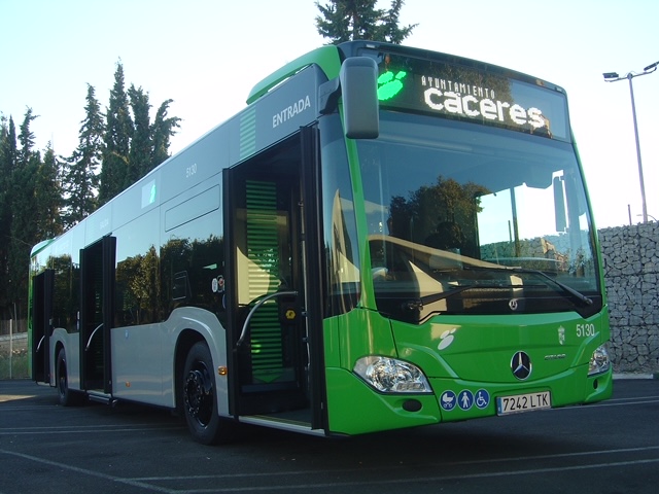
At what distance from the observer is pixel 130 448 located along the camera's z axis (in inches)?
324

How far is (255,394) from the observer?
721cm

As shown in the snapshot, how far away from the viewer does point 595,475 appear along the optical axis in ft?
18.2

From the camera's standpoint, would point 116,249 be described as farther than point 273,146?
Yes

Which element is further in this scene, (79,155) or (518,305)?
(79,155)

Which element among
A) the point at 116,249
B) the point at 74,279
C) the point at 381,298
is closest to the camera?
the point at 381,298

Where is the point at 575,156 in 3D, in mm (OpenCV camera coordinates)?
(2188, -803, 6867)

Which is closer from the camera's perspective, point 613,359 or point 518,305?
point 518,305

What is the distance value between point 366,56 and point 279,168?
1.86 metres

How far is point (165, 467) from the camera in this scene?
686 centimetres

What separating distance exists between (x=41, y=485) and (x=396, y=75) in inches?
173

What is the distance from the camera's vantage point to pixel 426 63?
6254mm

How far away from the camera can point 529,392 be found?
5.93 meters

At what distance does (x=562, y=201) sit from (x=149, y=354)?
5232 mm

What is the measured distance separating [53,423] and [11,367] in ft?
53.7

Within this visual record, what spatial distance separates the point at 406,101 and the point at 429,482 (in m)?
2.89

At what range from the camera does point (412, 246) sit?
5730 mm

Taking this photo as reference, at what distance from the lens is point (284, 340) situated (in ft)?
24.7

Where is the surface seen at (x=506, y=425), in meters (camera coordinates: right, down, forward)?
(1.96, 1.98, 8.55)

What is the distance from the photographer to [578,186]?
6.75 metres

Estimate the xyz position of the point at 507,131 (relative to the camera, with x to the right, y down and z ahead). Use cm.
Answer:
(149, -97, 648)

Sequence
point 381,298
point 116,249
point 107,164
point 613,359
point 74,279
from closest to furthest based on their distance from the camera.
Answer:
point 381,298, point 116,249, point 74,279, point 613,359, point 107,164

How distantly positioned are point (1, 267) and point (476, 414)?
172ft
